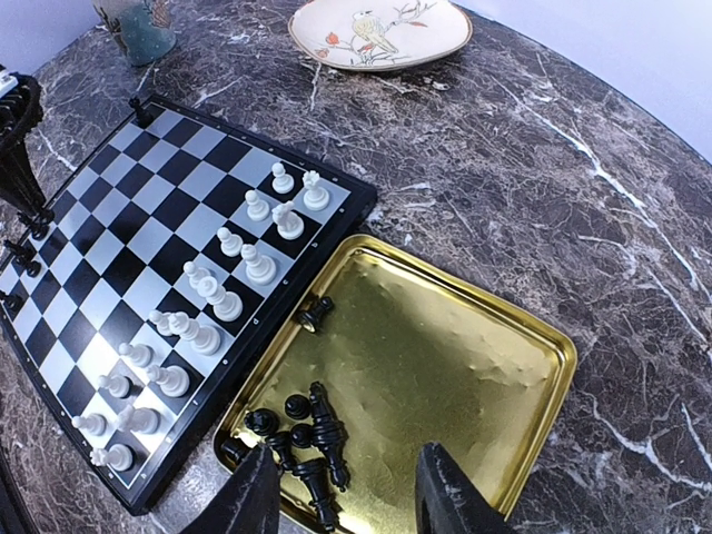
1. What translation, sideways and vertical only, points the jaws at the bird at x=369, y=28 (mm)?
Roughly 25 mm to the right and 170 mm up.
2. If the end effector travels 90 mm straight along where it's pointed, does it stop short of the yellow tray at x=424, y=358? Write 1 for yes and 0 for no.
1
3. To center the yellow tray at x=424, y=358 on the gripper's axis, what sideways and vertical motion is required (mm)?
In the tool frame, pointing the fingers straight at the yellow tray at x=424, y=358 calls for a shift of 48 mm to the right and 62 mm down.
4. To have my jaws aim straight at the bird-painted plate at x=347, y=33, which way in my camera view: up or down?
Shift up.
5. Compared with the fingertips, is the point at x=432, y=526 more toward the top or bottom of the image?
The point at x=432, y=526 is closer to the bottom edge than the fingertips.
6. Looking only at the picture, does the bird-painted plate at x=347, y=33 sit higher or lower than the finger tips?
In the picture, the bird-painted plate at x=347, y=33 appears higher than the finger tips.
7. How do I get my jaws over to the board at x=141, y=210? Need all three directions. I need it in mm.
It needs 168 mm to the left, 9 mm up and 210 mm forward.
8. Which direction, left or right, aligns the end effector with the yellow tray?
Hmm, right.
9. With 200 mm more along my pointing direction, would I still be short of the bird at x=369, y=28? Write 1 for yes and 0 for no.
1
